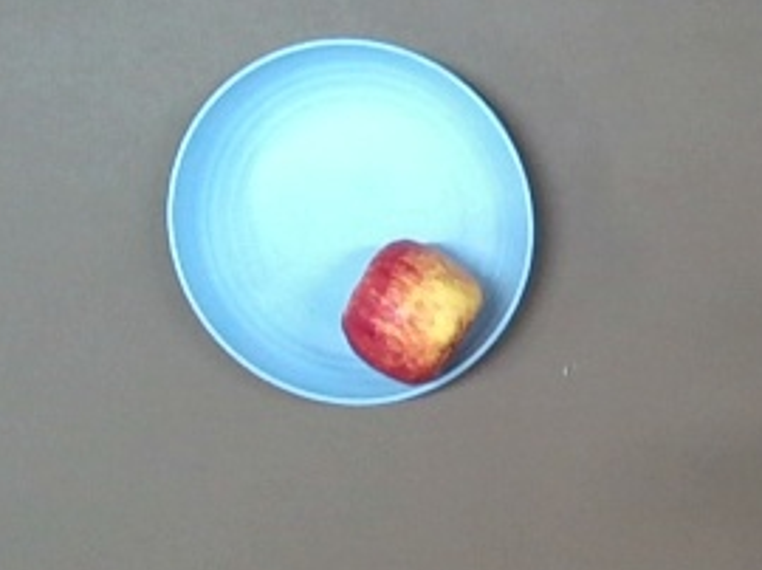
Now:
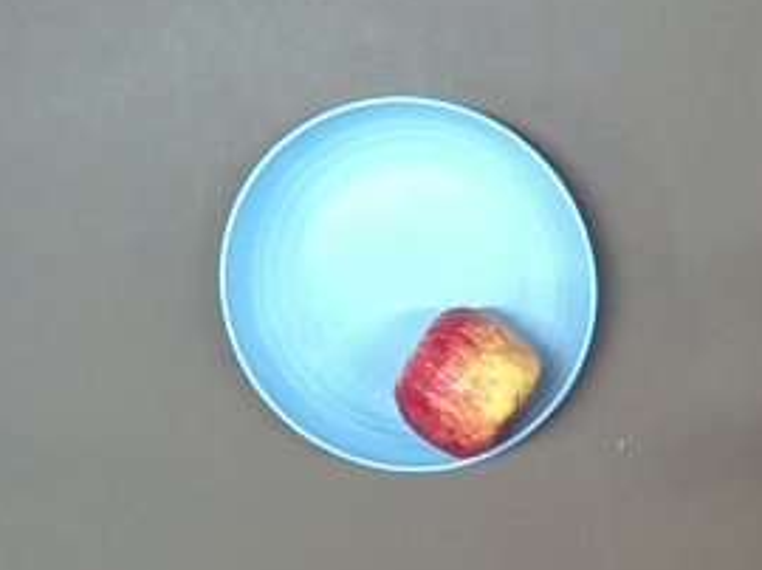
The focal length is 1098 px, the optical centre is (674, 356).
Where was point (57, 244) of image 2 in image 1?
[7, 199]
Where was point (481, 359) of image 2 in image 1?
[423, 285]
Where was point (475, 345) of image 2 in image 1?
[417, 272]
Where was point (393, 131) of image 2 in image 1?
[331, 74]
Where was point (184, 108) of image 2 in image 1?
[127, 61]
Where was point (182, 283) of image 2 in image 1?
[131, 233]
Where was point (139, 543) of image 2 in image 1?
[100, 491]
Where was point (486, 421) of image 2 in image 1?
[431, 344]
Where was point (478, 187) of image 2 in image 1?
[415, 126]
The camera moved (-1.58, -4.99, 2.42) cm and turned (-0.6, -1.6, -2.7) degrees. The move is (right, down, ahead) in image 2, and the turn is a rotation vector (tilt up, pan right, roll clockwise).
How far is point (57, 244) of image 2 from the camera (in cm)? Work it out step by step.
Same point in image 1: (7, 199)
Lens distortion: too large to triangulate
Depth by eye ≈ 59.2 cm
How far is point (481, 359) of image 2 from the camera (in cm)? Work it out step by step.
Same point in image 1: (423, 285)
Lens distortion: small
Without the rotation = (423, 285) rotated by (0.6, 1.6, 2.7) degrees = (459, 263)
Parallax in y = 263 - 359 = -96 px
Pixels from centre = 263 - 356 = -93 px
Depth = (focal length * move down - pixels from centre * move ahead) / parallax = (1098 * (-4.99) - (-93) * 2.42) / (-96) = (-5479.02 - (-225.06)) / (-96) = -5253.96 / (-96) = 54.7 cm
